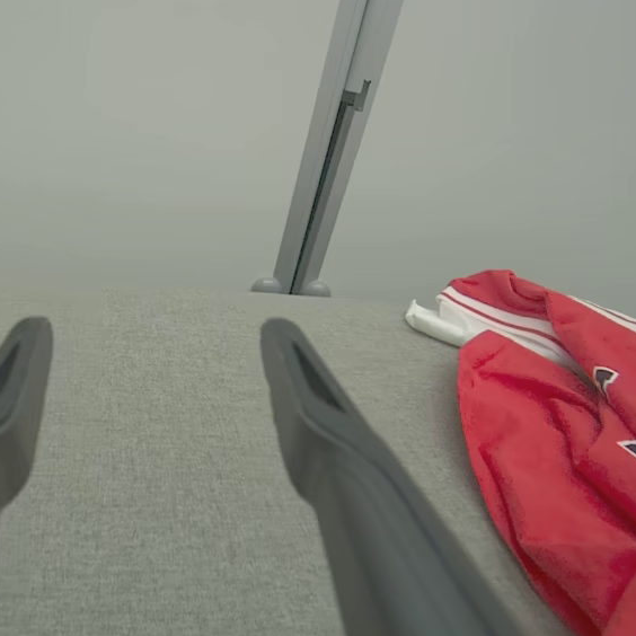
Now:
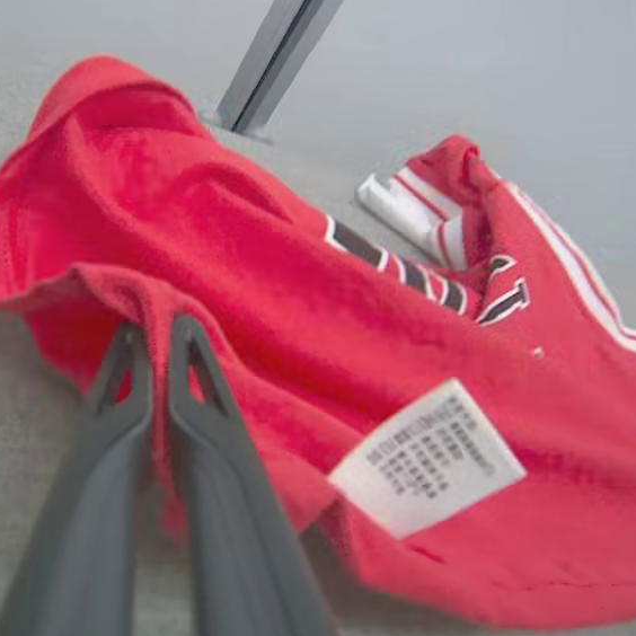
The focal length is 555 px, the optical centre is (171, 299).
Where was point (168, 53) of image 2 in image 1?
[220, 244]
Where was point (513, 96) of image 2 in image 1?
[529, 200]
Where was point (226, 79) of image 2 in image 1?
[272, 252]
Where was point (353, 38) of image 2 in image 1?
[370, 194]
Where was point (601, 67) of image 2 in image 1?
[599, 156]
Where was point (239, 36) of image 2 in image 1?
[275, 217]
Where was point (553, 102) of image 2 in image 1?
[568, 195]
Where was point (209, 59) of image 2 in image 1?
[254, 240]
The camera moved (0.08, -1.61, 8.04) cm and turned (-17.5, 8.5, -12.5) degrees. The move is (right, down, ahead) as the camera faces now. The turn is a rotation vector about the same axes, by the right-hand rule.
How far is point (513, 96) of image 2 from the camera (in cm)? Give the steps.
In image 1: (529, 200)
Lens distortion: too large to triangulate
Estimated depth ≈ 63.2 cm
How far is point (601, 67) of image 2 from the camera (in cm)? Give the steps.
In image 1: (599, 156)
Lens distortion: too large to triangulate
Estimated depth ≈ 60.2 cm
